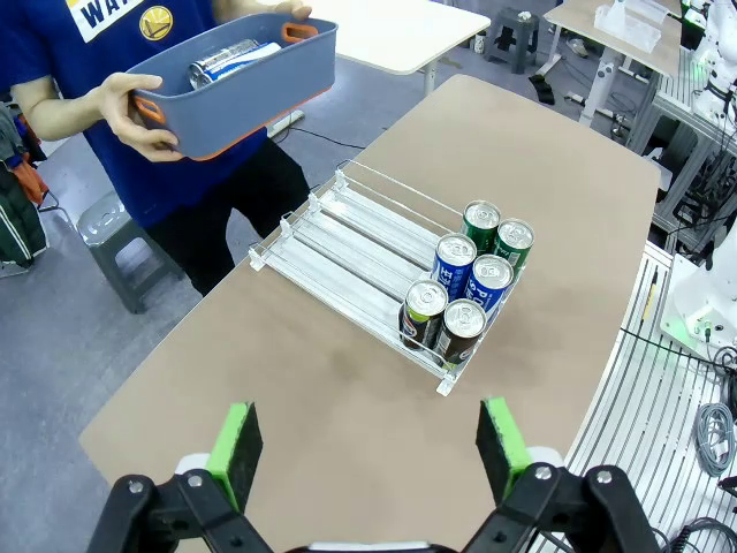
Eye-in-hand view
the lanes at pixel (358, 247) depth - 27.0 in
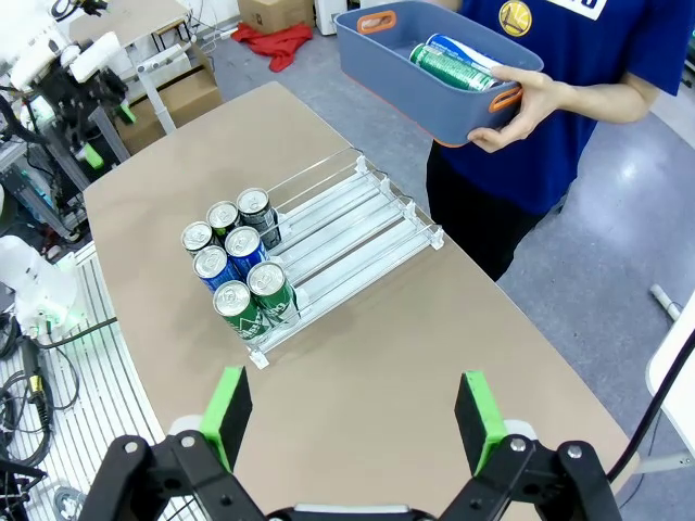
the spot at (428, 189) depth - 39.6 in
